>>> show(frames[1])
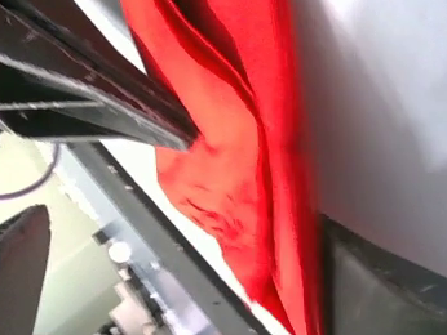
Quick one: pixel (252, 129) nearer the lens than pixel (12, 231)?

Nope.

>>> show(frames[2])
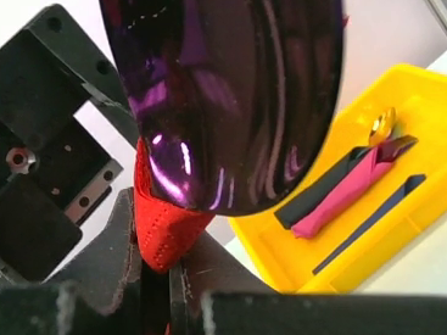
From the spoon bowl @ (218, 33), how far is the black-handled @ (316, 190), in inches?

Roughly 28.5 inches.

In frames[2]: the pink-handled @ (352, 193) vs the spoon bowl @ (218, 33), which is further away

The pink-handled.

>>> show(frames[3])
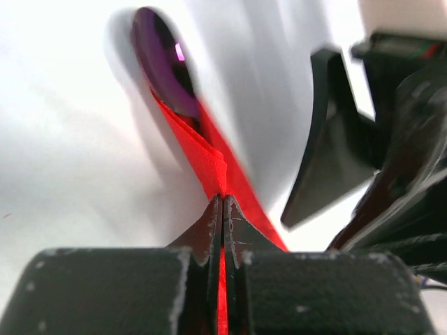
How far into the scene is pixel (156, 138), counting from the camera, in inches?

Roughly 6.1 inches.

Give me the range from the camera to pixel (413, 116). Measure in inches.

Roughly 4.0 inches.

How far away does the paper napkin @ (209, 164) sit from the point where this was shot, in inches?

Roughly 5.9 inches.

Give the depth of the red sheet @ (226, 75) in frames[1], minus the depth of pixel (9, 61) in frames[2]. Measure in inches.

-3.2 inches.

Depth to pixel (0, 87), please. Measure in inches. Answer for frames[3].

Roughly 4.3 inches.

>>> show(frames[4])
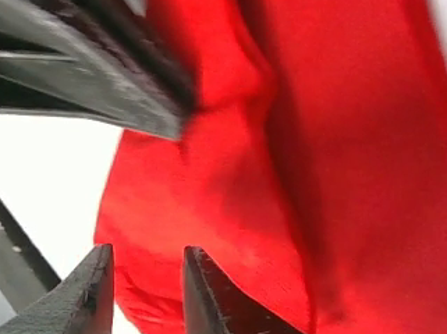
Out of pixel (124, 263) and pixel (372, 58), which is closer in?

Pixel (372, 58).

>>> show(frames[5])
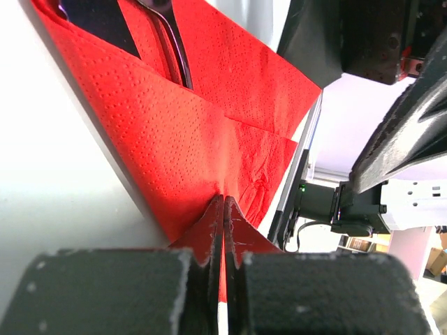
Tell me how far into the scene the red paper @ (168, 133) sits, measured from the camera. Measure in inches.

Roughly 3.7 inches.

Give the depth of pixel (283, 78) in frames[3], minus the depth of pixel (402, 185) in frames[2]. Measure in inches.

-18.3 inches.

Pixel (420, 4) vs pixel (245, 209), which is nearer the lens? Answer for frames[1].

Pixel (420, 4).

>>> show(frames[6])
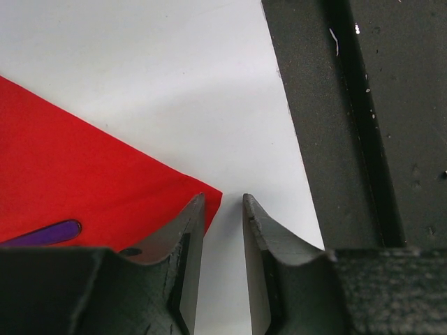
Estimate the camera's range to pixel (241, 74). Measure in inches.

Roughly 5.9 inches.

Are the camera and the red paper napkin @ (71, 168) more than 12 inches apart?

Nope.

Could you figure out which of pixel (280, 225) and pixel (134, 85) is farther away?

Pixel (134, 85).

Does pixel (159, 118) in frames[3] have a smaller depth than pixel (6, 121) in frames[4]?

Yep.

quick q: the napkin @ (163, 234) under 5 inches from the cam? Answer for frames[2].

Yep.

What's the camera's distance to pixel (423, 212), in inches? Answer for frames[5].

Roughly 14.2 inches.

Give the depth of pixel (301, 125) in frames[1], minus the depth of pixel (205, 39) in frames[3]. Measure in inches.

-1.2 inches.

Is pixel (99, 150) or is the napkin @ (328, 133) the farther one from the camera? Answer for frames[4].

Pixel (99, 150).

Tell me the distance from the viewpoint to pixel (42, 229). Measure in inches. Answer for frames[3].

Roughly 5.0 inches.

